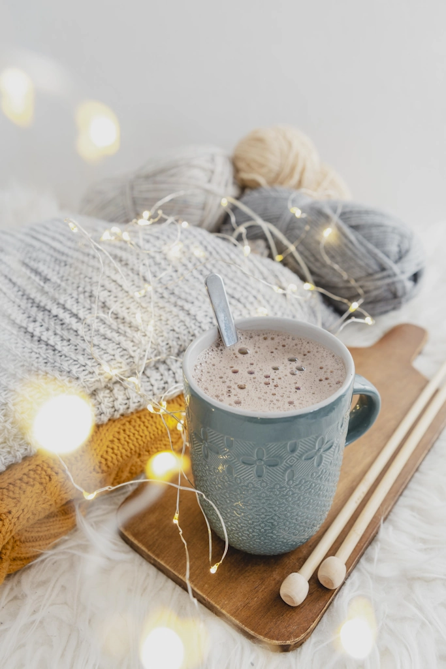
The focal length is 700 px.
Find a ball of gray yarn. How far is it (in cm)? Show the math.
Pixel: (345, 247)
Edge pixels: (241, 199), (418, 281)
Size in the image = sqrt((418 - 241)**2 + (281 - 199)**2) = 195 px
Real size ~ 15.4 cm
Distance from the camera = focal length * real size / size in the image = 700 * 15.4 / 195 = 55.3 cm
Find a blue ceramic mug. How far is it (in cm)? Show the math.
Pixel: (273, 451)
Edge pixels: (239, 548), (317, 327)
Size in the image = sqrt((317 - 239)**2 + (548 - 327)**2) = 234 px
Real size ~ 11.4 cm
Distance from the camera = focal length * real size / size in the image = 700 * 11.4 / 234 = 34.1 cm
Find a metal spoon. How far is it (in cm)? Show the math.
Pixel: (221, 309)
Edge pixels: (211, 274), (232, 345)
Size in the image = sqrt((232 - 211)**2 + (345 - 274)**2) = 74 px
Real size ~ 3.8 cm
Distance from the camera = focal length * real size / size in the image = 700 * 3.8 / 74 = 35.9 cm
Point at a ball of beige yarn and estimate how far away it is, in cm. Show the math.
Pixel: (285, 163)
Edge pixels: (237, 146), (349, 191)
Size in the image = sqrt((349 - 237)**2 + (191 - 146)**2) = 121 px
Real size ~ 11.0 cm
Distance from the camera = focal length * real size / size in the image = 700 * 11.0 / 121 = 63.6 cm
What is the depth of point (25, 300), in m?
0.429
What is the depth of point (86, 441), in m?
0.386
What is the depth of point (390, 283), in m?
0.544
